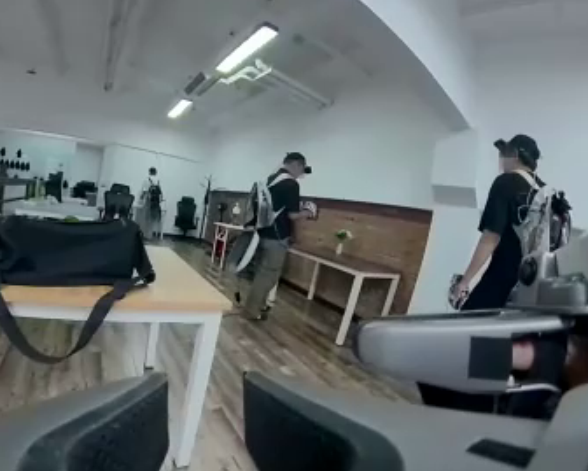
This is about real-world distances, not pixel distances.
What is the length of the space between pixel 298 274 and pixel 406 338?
3938mm

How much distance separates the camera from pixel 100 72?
3971 millimetres

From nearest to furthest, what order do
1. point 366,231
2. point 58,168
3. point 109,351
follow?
1. point 109,351
2. point 366,231
3. point 58,168

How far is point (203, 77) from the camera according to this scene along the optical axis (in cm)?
322.4

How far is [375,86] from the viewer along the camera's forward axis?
3199mm

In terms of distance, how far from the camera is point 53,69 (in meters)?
3.511

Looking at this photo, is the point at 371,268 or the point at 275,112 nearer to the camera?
the point at 371,268

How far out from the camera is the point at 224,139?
5.876m

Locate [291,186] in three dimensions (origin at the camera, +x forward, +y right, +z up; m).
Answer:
(2.366, -0.015, 0.434)

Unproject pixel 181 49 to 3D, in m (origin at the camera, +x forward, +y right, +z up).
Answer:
(3.454, -1.589, 3.029)

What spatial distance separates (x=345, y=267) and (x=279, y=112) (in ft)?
10.715

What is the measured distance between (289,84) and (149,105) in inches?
146.97

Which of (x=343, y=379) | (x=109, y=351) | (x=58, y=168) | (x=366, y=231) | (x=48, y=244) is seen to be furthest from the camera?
(x=58, y=168)

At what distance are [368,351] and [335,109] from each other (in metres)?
4.032

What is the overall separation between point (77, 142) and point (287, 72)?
4.650m

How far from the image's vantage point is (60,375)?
2.947ft

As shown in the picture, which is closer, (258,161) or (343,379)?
(343,379)

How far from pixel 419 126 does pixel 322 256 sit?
1734mm

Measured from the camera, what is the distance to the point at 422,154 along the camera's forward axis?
2.755 metres

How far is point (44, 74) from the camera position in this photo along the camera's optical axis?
3.490 metres

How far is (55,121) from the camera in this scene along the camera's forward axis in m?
3.909

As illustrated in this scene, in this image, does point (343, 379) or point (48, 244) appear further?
point (343, 379)

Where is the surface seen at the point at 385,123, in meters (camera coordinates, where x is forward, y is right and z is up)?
(3.097, 1.123, 1.295)
